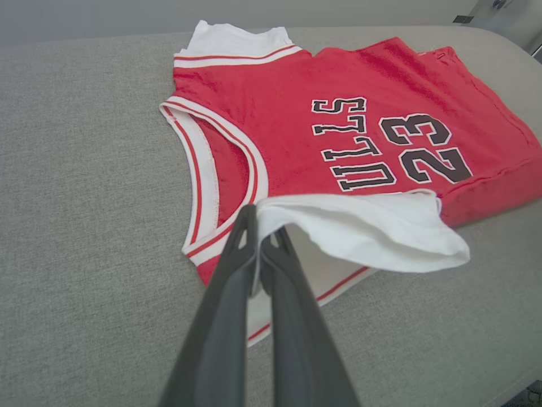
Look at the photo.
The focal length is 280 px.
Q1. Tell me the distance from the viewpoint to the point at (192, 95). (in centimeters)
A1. Close to 27.0cm.

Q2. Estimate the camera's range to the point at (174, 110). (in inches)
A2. Approximately 10.4in.

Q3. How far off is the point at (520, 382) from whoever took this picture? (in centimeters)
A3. Close to 23.9cm.

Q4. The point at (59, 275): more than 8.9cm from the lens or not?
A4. Yes.

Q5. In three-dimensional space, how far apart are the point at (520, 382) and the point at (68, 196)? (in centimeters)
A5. Roughly 40.3cm.

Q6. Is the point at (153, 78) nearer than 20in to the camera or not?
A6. Yes.

